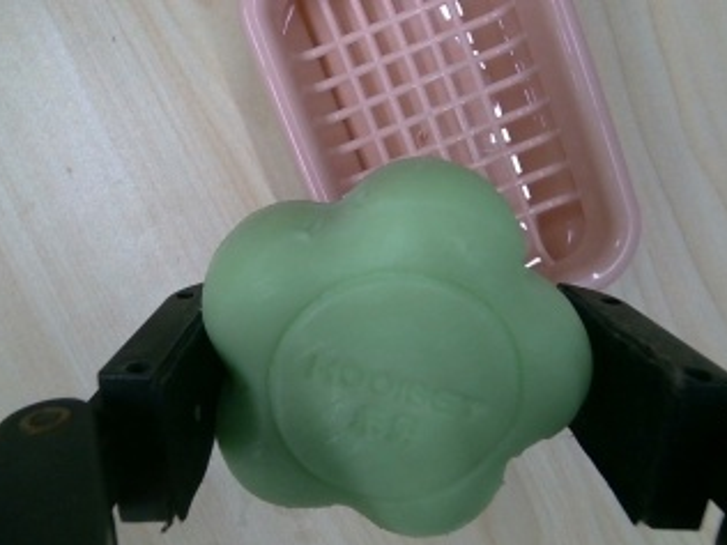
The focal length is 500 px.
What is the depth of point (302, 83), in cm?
13.9
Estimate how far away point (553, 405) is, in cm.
7.6
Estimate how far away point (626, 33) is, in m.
0.16
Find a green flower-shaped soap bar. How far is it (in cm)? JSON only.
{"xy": [394, 371], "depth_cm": 7.0}
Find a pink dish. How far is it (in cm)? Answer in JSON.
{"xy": [452, 118], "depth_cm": 15.1}
